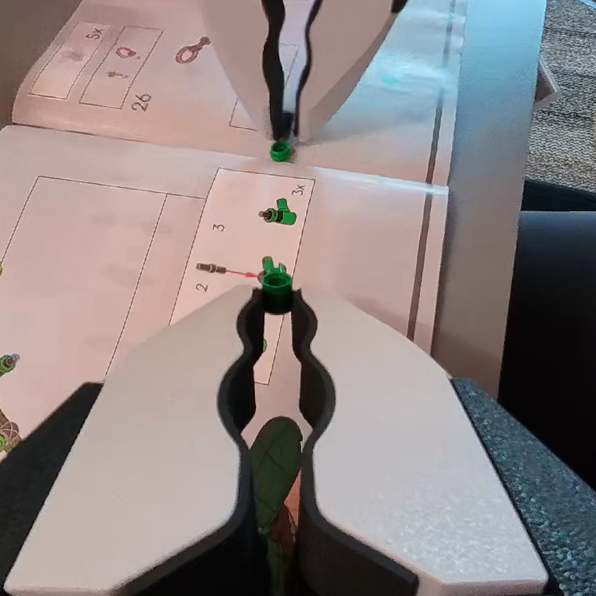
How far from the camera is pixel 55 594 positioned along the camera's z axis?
0.199 ft

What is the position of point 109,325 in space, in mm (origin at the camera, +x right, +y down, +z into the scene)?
(-63, 9, 179)

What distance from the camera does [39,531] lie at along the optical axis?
6.8 cm

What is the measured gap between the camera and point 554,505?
73 mm

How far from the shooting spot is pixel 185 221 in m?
0.199

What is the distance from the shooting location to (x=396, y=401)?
9.0 centimetres

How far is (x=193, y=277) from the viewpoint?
18.7cm

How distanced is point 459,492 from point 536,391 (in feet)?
0.815

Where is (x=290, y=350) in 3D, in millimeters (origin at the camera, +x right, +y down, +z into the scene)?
(-3, 17, 173)

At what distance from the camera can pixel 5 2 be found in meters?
0.263

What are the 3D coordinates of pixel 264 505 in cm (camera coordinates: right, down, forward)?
(-1.0, 5.8, 15.1)

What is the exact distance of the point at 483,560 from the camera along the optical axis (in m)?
0.066

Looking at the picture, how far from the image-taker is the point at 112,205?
0.203 metres
